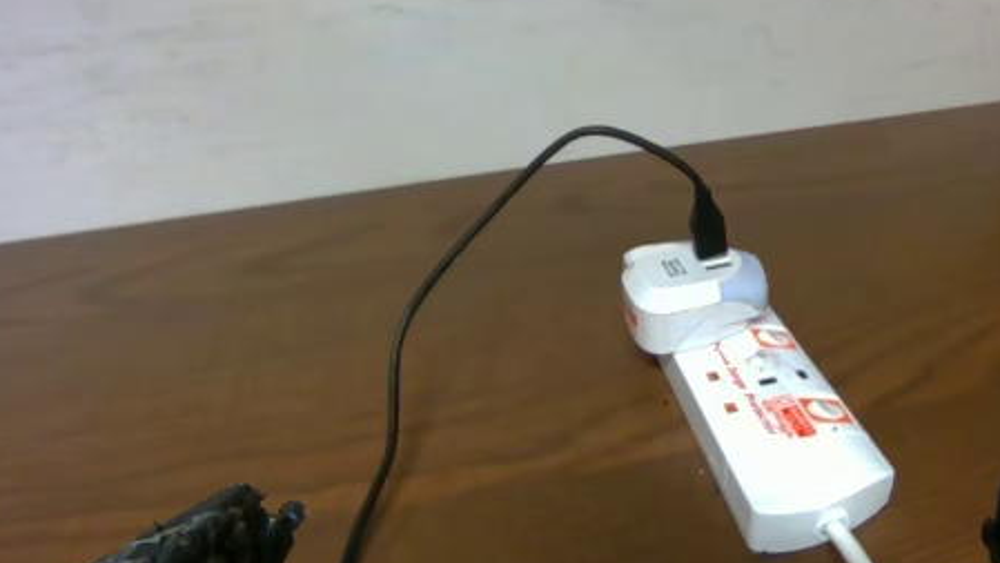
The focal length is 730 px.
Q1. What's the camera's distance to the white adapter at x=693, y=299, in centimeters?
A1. 34.1 cm.

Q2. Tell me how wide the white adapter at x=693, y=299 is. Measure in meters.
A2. 0.067 m.

